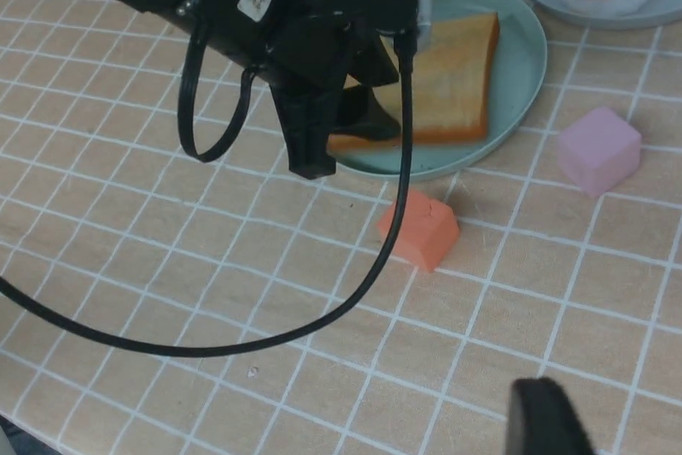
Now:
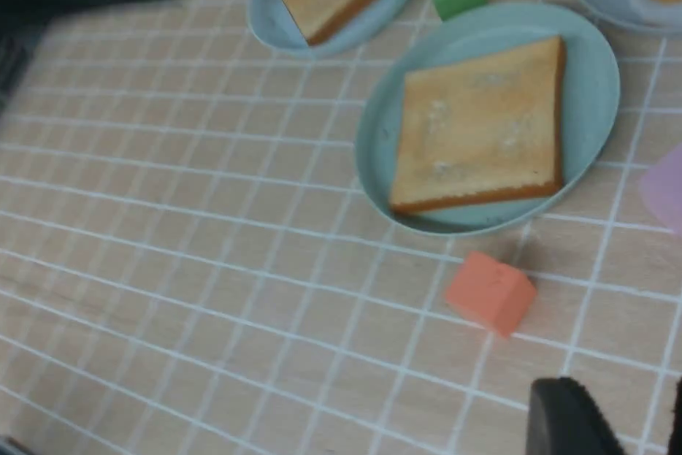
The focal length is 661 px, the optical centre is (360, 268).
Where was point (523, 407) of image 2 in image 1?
[442, 331]
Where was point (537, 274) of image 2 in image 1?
[462, 218]
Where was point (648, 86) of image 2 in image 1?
[570, 66]
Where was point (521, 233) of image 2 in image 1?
[450, 183]
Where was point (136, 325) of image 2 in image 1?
[57, 247]
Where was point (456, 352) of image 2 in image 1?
[382, 282]
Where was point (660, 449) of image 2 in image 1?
[561, 368]
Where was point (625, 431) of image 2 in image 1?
[529, 351]
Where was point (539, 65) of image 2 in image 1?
[478, 36]
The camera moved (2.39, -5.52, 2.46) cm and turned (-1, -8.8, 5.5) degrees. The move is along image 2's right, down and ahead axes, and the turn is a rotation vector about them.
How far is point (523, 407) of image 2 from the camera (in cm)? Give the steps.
Same point in image 1: (442, 331)
Lens distortion: small
Without the rotation = (442, 331) rotated by (1, 8.8, -5.5) degrees = (553, 308)
Shift in y = 308 - 407 = -99 px
Pixels from centre = 308 - 268 = 40 px
Depth = (focal length * move down - pixels from centre * move ahead) / shift = (661 * (-5.52) - 40 * 2.46) / (-99) = (-3648.72 - 98.4) / (-99) = -3747.12 / (-99) = 37.8 cm
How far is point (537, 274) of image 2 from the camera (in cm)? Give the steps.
Same point in image 1: (462, 218)
Lens distortion: small
Without the rotation = (462, 218) rotated by (1, 8.8, -5.5) degrees = (563, 189)
Shift in y = 189 - 274 = -85 px
Pixels from centre = 189 - 268 = -79 px
Depth = (focal length * move down - pixels from centre * move ahead) / shift = (661 * (-5.52) - (-79) * 2.46) / (-85) = (-3648.72 - (-194.34)) / (-85) = -3454.38 / (-85) = 40.6 cm
